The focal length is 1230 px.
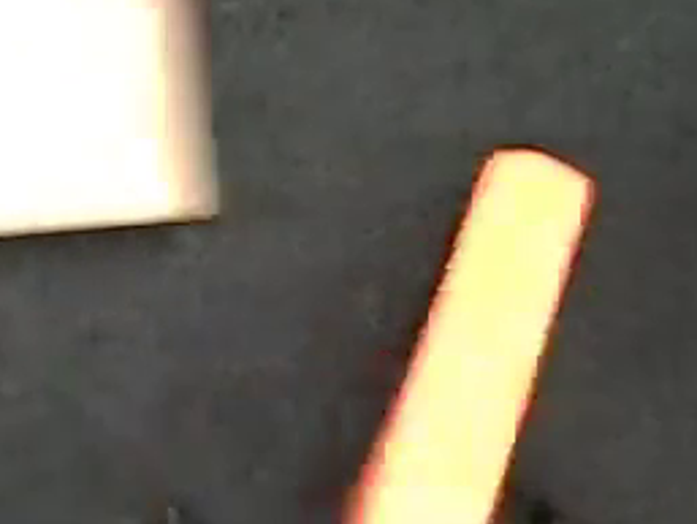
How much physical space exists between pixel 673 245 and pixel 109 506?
57 millimetres

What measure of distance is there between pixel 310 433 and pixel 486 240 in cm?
2.5

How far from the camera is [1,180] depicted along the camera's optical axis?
9.9cm

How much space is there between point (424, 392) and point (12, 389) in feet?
0.118

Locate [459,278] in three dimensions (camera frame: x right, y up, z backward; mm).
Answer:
(9, -1, -104)

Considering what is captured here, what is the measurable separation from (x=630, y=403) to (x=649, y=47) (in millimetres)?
33

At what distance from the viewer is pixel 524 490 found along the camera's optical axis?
0.120m

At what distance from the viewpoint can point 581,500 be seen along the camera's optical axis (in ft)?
0.400

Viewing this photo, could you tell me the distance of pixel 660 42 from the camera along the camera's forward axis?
4.30 inches

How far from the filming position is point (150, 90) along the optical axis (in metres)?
0.099

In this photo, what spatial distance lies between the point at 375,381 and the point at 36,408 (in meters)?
0.031

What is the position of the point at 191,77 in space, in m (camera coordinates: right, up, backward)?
(-0.013, 0.015, -0.101)

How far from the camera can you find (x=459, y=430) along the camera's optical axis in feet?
0.344

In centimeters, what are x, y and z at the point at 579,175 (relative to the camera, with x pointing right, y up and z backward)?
(2.0, 0.8, -11.1)

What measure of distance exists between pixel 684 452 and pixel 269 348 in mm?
44

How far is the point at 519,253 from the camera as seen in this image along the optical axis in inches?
4.12

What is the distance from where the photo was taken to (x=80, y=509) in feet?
0.363

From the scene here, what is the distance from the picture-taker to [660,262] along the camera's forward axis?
11.6 centimetres
